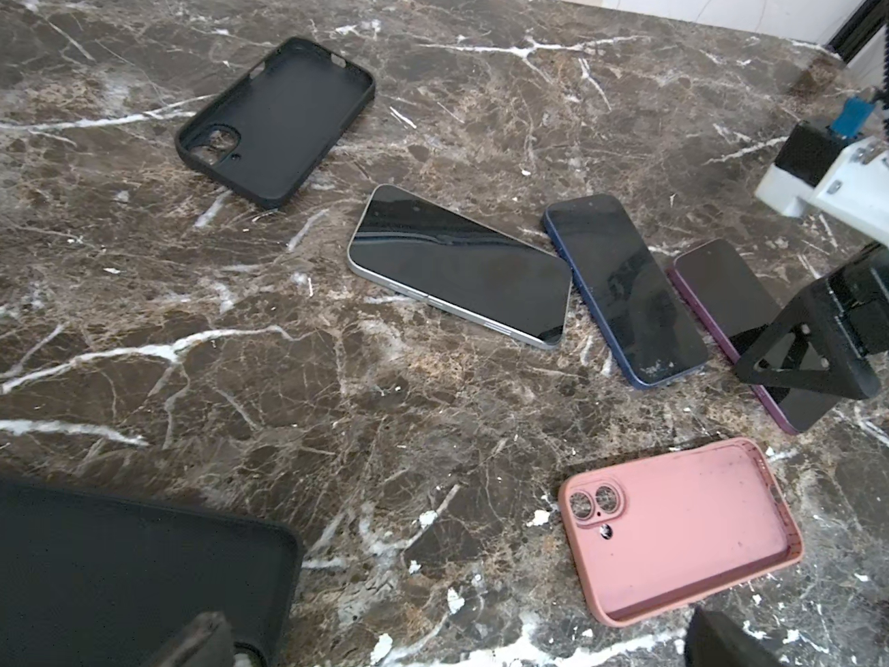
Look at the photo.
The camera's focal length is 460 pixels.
Prompt: Which side edge of the image, left or right, would the black case at pixel <298, 99> reach if pushed sideways along the longest route out?
Response: right

Prompt: If horizontal pixel positions are counted from the image's right edge, is the purple-edged phone at pixel <712, 277>'s value smaller or larger than the gripper's?
Response: smaller

Prompt: Would the pink phone case at pixel <680, 525> mostly fit inside a crop of the image's right half?
Response: yes

